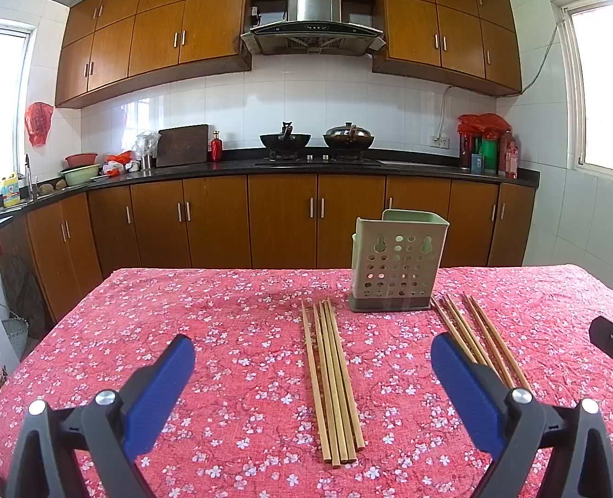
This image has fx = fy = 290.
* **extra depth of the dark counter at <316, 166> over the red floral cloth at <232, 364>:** 1.18 m.
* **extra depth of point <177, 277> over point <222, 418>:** 0.28 m.
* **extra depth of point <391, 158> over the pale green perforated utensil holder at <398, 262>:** 1.62 m.
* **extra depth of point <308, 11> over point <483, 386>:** 1.31 m.
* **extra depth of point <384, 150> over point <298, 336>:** 1.64 m.
